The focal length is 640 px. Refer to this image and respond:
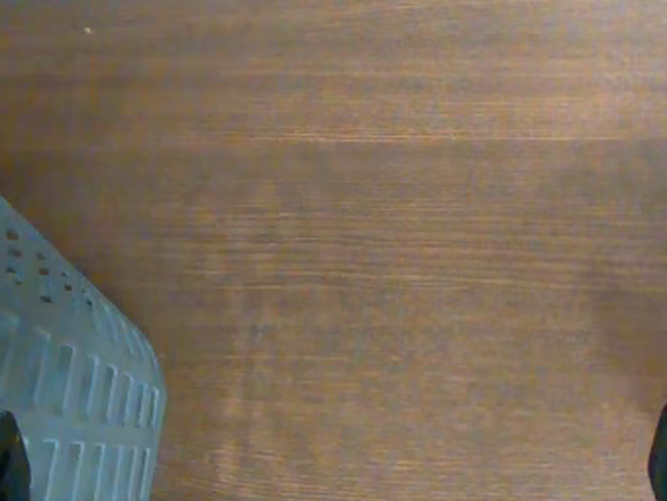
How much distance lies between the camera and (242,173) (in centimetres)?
45.6

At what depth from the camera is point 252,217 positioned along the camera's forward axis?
44.4 cm

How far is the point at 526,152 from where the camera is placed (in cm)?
43.1

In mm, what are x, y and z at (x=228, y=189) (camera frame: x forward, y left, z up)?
(453, 74, 44)

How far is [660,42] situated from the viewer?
17.53 inches

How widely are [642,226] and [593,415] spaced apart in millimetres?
125

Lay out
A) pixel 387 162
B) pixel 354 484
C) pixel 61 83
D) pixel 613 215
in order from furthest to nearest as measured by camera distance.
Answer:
pixel 61 83, pixel 387 162, pixel 613 215, pixel 354 484

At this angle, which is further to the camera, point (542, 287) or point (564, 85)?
point (564, 85)

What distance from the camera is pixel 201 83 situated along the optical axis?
1.597 feet

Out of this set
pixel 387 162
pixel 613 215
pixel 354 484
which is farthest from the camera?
pixel 387 162

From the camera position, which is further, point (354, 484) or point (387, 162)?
point (387, 162)

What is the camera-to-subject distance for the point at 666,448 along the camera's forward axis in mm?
93

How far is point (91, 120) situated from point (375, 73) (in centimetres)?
22.1

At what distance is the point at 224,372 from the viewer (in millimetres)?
410

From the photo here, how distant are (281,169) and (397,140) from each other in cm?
8.5

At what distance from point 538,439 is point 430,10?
1.036 ft

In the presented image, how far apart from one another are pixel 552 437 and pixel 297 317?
0.169m

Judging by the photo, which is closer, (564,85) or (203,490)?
(203,490)

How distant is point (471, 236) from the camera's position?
0.417 meters

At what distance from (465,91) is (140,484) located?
33.1 centimetres

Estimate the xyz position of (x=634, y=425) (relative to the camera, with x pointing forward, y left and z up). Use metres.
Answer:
(0.367, -0.173, -0.100)

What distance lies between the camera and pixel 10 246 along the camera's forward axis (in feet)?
0.706

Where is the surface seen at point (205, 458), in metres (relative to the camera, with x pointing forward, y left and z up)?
(0.394, 0.078, -0.126)
